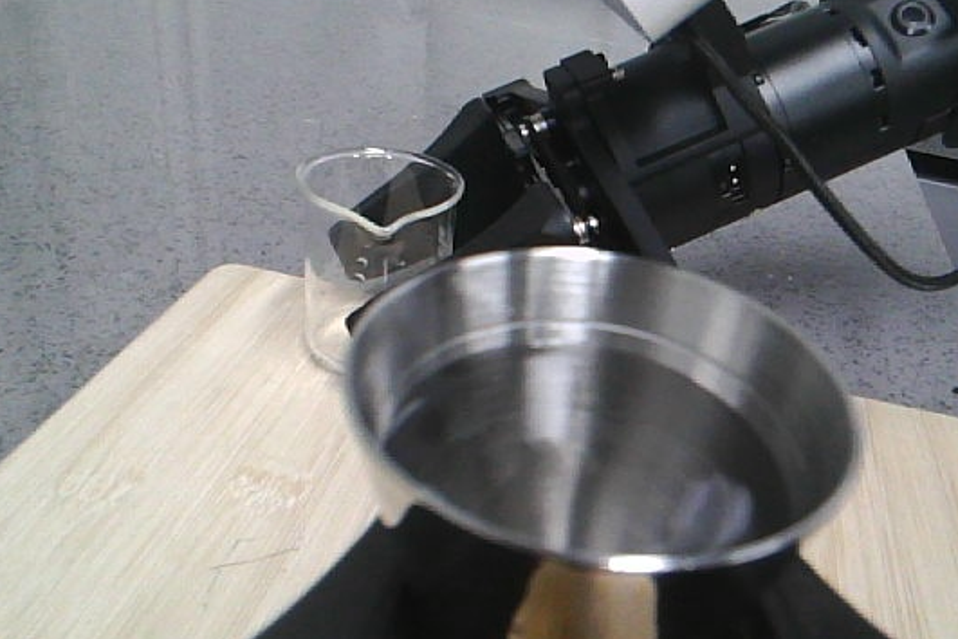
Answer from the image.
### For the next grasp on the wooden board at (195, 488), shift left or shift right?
Left.

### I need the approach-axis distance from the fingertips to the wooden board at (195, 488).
Approx. 10.5 cm.

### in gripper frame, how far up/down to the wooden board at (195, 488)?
Down: 6.1 cm.

